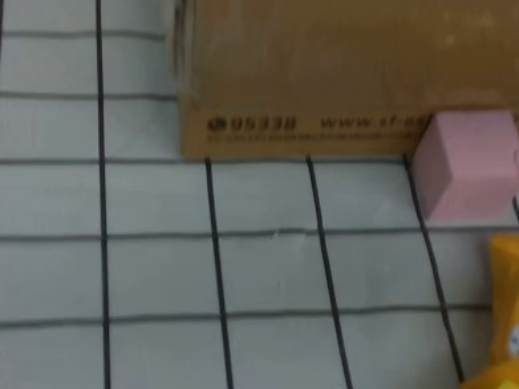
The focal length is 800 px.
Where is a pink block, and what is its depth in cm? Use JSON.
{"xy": [471, 163], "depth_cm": 36.3}
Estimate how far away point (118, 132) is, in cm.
39.6
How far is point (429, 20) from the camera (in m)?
0.32
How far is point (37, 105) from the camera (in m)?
0.40
